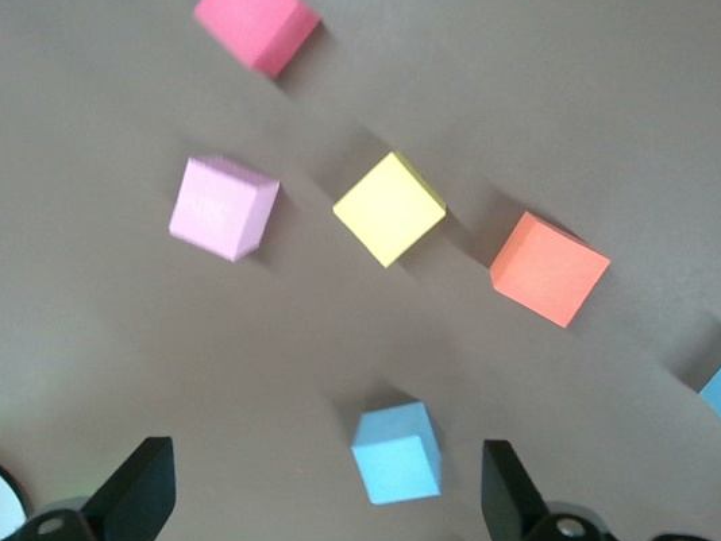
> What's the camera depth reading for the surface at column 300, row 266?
19.0 inches from the camera.
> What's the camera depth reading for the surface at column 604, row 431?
18.7 inches from the camera.
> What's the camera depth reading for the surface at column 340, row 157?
17.7 inches from the camera.
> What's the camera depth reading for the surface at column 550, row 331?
18.1 inches from the camera.
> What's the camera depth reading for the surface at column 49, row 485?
23.7 inches from the camera.
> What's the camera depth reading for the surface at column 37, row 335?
21.7 inches from the camera.
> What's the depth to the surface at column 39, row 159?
About 19.6 inches from the camera.
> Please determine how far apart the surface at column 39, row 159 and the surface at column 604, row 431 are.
Approximately 23.1 inches.
